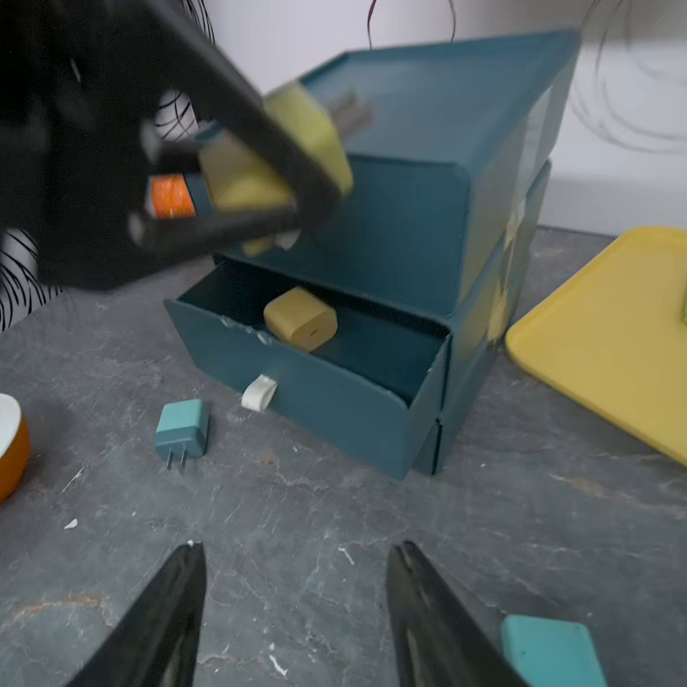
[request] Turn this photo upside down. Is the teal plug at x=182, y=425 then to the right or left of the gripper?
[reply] Right
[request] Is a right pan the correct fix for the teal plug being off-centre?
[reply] No
